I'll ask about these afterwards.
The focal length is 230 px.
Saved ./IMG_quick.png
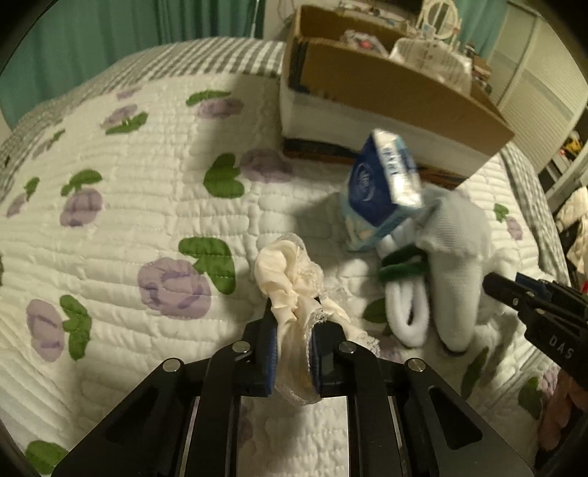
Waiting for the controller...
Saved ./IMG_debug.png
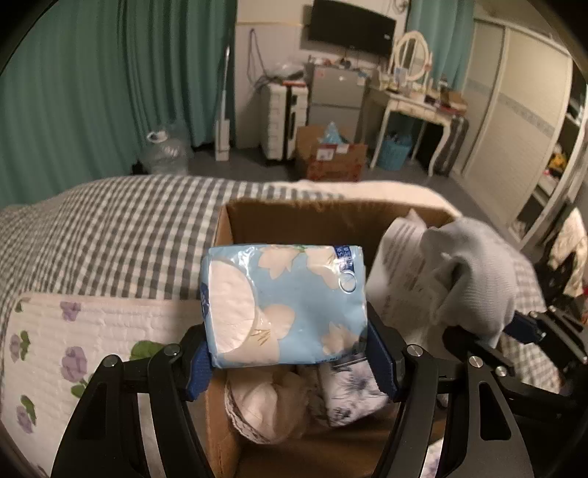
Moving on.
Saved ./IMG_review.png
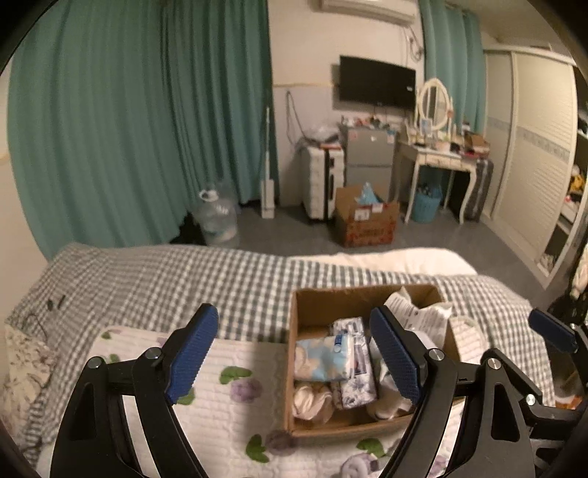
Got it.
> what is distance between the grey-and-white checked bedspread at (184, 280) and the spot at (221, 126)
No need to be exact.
Looks like 180 centimetres.
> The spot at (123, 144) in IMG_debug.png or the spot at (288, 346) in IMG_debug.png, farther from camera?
the spot at (123, 144) in IMG_debug.png
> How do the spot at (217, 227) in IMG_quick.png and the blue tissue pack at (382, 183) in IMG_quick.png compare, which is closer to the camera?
Pretty sure it's the blue tissue pack at (382, 183) in IMG_quick.png.
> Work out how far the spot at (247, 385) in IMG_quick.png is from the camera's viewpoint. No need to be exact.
Its depth is about 6 centimetres.
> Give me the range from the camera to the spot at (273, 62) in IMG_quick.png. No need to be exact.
It's roughly 25 centimetres from the lens.
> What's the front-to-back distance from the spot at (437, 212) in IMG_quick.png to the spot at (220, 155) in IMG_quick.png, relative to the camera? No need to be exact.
Just about 5 centimetres.
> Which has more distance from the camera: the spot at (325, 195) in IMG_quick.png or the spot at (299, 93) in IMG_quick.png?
Probably the spot at (325, 195) in IMG_quick.png.
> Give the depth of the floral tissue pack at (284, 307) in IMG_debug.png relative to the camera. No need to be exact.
9 centimetres from the camera.
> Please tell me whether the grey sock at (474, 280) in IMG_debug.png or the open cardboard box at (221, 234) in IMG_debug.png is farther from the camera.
The open cardboard box, by depth.
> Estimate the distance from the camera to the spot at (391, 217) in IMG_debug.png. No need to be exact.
I'd estimate 18 centimetres.
